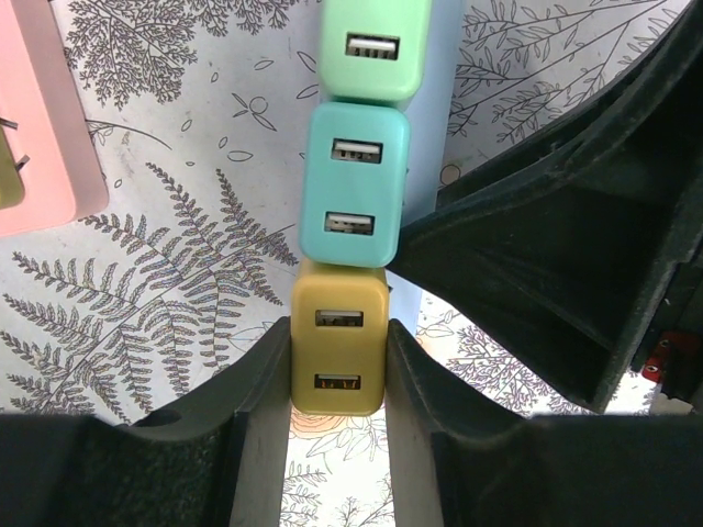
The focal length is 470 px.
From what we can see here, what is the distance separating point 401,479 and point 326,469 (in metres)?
0.132

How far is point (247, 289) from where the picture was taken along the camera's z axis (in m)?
0.200

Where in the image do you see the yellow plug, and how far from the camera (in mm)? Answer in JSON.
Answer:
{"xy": [338, 343], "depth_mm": 126}

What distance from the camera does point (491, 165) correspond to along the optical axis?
0.150m

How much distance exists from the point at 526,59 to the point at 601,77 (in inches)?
1.17

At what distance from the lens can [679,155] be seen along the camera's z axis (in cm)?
8.3

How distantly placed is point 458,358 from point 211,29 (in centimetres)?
16.6

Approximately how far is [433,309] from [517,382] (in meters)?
0.052

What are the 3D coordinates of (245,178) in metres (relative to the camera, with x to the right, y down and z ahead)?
(-0.042, -0.034, 0.189)

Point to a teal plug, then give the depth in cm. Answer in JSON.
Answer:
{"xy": [353, 187], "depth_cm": 11.7}

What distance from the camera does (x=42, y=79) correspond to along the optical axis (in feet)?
0.522

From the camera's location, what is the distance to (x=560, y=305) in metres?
0.116

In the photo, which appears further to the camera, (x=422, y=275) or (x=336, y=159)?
(x=422, y=275)

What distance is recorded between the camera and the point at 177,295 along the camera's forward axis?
0.659 ft

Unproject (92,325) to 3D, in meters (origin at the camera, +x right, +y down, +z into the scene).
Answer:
(-0.113, 0.027, 0.204)

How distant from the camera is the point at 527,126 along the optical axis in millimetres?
184

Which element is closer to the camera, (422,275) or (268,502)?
(268,502)

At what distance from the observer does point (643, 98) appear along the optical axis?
0.078m

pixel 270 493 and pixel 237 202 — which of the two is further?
pixel 237 202
